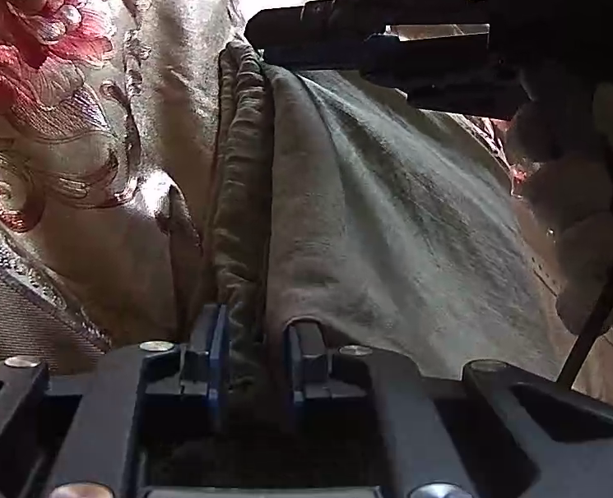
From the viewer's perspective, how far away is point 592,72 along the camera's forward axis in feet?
0.576

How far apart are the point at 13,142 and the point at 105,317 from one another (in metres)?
0.060

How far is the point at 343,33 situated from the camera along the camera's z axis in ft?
0.715

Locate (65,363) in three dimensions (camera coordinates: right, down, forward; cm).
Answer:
(-6.3, 3.2, 15.3)

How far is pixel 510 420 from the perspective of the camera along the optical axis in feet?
0.257

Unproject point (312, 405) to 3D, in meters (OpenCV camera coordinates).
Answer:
(0.001, 0.027, 0.104)

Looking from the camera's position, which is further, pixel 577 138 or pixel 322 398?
pixel 577 138

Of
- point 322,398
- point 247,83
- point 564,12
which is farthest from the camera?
point 247,83

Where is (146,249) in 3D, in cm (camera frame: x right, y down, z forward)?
(-5.1, 0.1, 19.2)

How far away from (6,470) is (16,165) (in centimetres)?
12.3

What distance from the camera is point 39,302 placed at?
15.6 centimetres

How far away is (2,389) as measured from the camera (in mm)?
84

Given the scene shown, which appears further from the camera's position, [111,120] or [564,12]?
[111,120]

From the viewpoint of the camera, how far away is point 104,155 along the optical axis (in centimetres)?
19.3

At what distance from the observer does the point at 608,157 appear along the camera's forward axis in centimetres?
17.0

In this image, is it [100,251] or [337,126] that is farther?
[337,126]

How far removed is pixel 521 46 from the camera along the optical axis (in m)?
0.188

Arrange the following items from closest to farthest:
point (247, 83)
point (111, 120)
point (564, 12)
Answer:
point (564, 12), point (111, 120), point (247, 83)

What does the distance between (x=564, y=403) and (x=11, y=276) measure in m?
0.136

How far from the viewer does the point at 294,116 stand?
0.765 feet

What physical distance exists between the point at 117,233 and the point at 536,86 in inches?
5.76

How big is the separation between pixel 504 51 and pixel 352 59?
2.60 inches

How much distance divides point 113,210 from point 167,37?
0.301 ft
